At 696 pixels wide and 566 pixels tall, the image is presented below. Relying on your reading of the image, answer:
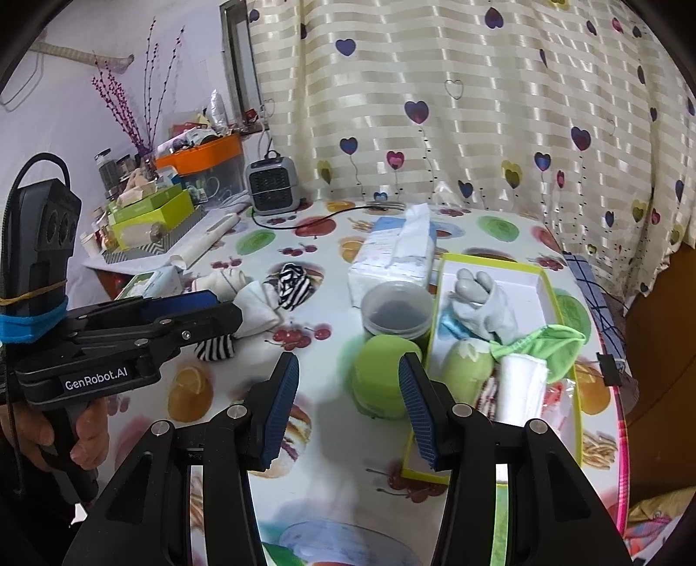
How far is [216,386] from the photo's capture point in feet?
0.84

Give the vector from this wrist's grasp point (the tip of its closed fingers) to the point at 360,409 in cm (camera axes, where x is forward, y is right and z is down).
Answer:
(9.5, 1.2, 6.8)

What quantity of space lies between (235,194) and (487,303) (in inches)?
33.71

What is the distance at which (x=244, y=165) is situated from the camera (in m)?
0.81

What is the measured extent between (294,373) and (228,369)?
0.20 metres

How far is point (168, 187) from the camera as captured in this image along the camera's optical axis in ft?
2.01

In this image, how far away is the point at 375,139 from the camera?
591mm

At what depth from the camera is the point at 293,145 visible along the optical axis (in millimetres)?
622

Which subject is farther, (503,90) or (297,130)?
(297,130)

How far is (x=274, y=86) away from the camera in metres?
0.50

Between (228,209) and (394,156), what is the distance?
1.631 ft

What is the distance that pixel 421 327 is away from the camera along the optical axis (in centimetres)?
21.9

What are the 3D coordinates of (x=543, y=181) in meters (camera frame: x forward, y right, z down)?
(0.487, 0.487, -0.274)

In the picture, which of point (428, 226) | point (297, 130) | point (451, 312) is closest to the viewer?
point (451, 312)

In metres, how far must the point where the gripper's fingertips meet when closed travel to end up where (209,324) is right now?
0.08

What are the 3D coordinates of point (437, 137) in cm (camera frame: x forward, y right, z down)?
(56.8, 23.2, -39.1)

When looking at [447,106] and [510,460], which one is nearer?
[510,460]

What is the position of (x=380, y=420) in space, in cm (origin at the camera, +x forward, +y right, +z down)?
(21.7, 3.0, 11.3)

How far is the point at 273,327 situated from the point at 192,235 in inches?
18.61

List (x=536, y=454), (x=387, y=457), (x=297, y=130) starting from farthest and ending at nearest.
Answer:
(x=297, y=130)
(x=387, y=457)
(x=536, y=454)

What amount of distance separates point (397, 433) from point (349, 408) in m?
0.05

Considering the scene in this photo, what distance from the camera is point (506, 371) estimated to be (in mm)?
169

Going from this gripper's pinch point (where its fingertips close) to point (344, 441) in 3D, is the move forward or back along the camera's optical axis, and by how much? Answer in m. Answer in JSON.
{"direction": "forward", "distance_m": 0.076}

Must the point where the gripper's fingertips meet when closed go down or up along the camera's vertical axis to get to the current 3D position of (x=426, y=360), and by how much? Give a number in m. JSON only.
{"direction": "down", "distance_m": 0.024}

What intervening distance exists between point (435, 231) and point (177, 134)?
0.84 metres

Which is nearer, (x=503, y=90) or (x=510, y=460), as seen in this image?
(x=510, y=460)

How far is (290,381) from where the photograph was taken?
0.10m
